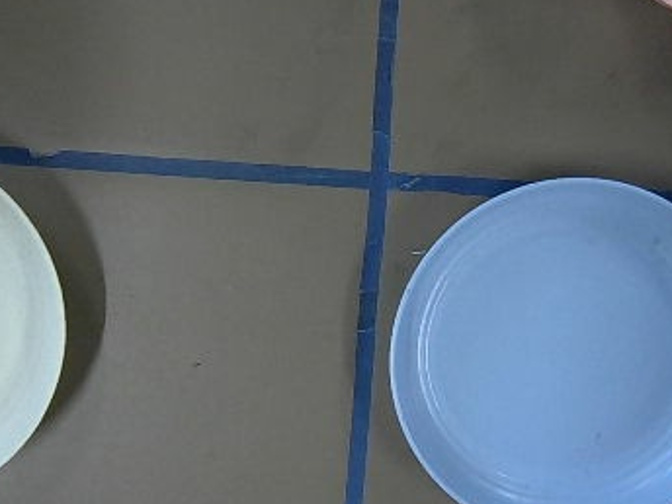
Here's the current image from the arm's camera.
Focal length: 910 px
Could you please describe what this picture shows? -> A blue plate and part of a pale round dish rest on a brownish-grey surface marked with crossing strips of blue tape.
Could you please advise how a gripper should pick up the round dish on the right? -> Grip it gently by the rim.
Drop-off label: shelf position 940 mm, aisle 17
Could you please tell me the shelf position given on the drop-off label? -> 940 mm
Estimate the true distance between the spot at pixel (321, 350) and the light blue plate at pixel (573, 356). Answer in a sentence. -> The direct distance between the spot at pixel (321, 350) and the light blue plate at pixel (573, 356) works out to 14.3cm.
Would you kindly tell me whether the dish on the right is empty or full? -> The dish on the right is empty.
